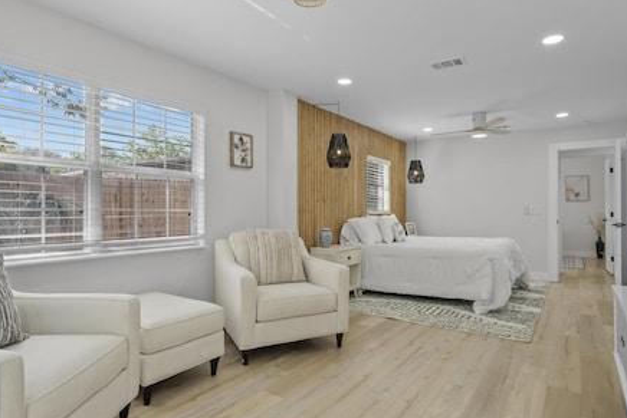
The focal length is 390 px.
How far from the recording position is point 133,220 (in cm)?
308

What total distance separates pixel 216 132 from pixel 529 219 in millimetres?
5151

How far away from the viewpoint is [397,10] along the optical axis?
8.22 ft

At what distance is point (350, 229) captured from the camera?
17.1ft

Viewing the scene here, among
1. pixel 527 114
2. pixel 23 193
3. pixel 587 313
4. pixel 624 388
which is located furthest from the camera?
pixel 527 114

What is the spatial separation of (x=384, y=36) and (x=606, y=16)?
1.47 metres

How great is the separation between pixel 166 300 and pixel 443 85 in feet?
11.0

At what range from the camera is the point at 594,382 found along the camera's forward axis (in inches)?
92.8

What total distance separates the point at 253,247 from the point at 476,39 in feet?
7.92

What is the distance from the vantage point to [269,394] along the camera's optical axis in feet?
7.56

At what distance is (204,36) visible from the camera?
2.92 meters

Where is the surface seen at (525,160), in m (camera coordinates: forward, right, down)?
(6.19, 3.48, -0.80)

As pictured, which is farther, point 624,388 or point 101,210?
point 101,210

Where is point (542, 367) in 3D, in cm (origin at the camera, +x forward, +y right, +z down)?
(261, 159, 109)

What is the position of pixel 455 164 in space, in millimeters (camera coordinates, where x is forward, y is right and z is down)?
(6853, 2561, -801)

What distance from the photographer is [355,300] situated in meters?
4.58

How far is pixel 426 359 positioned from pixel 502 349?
2.18ft

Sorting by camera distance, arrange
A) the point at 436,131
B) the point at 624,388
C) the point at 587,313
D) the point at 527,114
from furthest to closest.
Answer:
1. the point at 436,131
2. the point at 527,114
3. the point at 587,313
4. the point at 624,388

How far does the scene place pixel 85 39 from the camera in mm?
2770

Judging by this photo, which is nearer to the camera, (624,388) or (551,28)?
(624,388)

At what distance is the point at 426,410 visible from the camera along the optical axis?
2.09 metres

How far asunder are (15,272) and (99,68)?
150 centimetres

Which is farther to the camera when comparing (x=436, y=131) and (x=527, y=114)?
(x=436, y=131)
